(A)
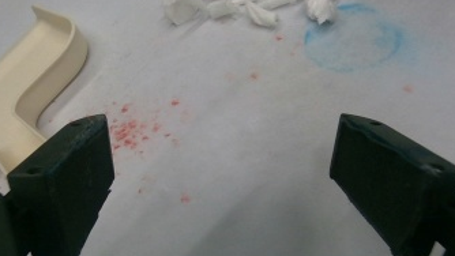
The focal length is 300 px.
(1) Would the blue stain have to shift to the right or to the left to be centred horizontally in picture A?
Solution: left
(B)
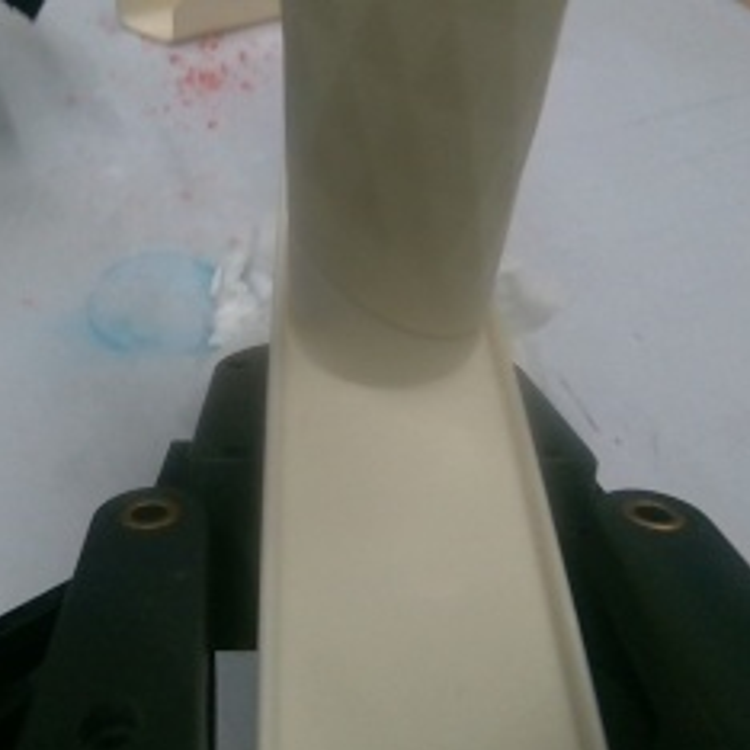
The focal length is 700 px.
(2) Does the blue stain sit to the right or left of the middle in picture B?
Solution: left
